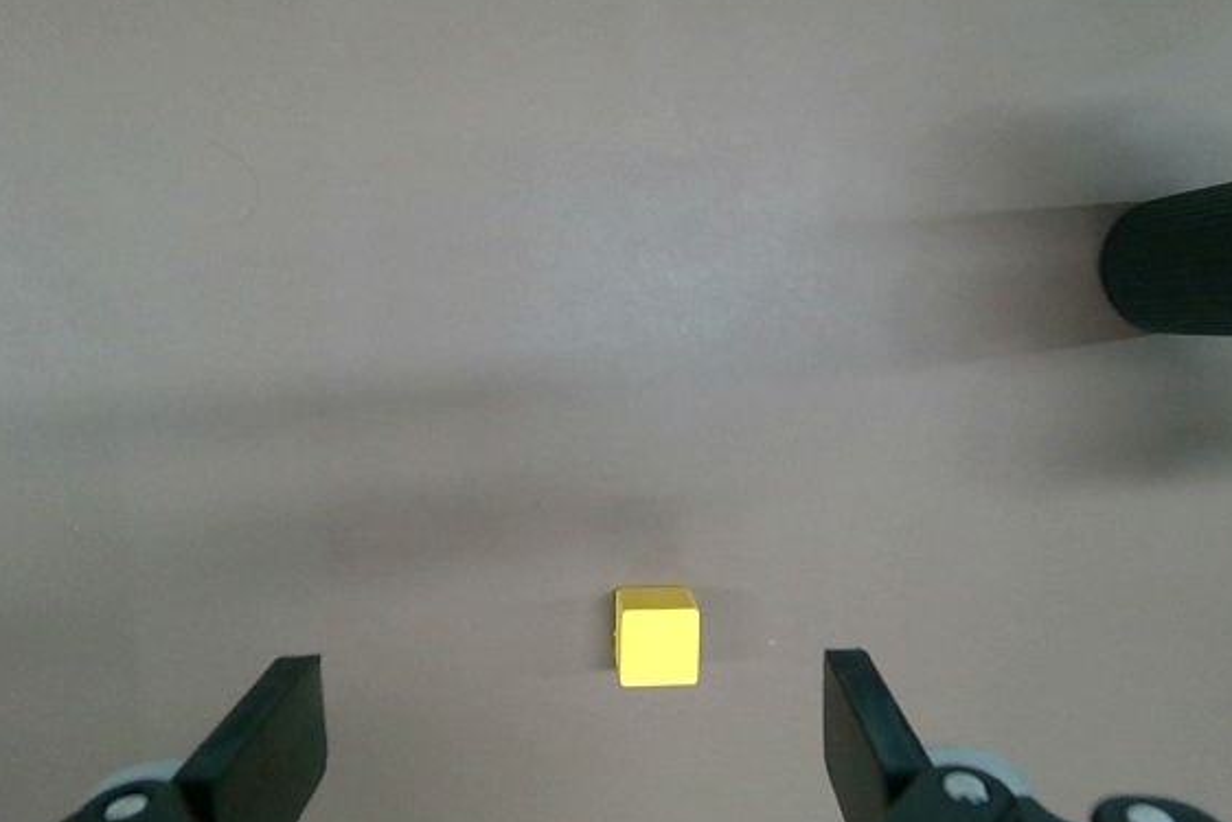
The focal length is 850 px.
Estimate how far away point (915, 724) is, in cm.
59.9
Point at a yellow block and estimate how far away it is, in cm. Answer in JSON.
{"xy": [656, 617], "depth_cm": 53.2}
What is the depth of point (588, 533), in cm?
57.5
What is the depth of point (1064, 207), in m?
0.59
